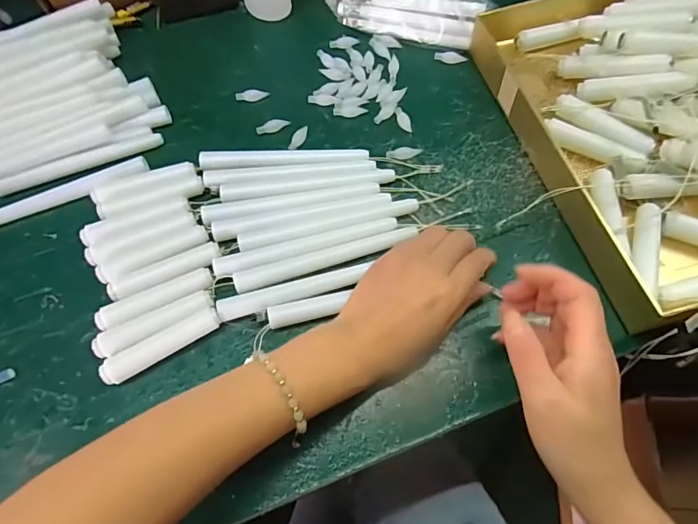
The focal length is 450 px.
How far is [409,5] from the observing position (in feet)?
1.475

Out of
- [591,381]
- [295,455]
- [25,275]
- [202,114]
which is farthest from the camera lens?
[202,114]

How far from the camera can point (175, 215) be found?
1.265 ft

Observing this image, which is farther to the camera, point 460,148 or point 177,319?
point 460,148

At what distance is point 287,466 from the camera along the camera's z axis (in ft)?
1.022

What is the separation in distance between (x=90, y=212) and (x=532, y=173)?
38.1 cm

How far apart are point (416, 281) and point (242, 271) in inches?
5.50

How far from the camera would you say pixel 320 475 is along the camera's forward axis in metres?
0.307

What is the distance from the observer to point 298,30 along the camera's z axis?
0.483 metres

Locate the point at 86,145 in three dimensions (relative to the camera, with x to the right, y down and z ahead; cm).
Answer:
(-23.7, -10.6, 41.2)

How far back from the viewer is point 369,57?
1.504 feet

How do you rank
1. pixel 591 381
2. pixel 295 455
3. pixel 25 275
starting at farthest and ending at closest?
1. pixel 25 275
2. pixel 295 455
3. pixel 591 381

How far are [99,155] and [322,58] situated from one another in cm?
23.3

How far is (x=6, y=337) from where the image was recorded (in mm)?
364

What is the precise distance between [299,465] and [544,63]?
1.380 feet

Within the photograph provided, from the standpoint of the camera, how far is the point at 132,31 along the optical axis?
495 millimetres

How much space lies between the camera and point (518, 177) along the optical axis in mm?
396

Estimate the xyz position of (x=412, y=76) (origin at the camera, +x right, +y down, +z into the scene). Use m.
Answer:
(0.063, -0.183, 0.447)

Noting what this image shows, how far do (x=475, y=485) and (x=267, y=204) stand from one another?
1.238 ft

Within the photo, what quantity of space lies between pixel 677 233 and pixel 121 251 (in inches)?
17.28

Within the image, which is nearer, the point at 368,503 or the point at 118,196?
the point at 118,196

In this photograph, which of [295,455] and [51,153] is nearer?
[295,455]

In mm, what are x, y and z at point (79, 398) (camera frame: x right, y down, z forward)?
(-200, 101, 338)
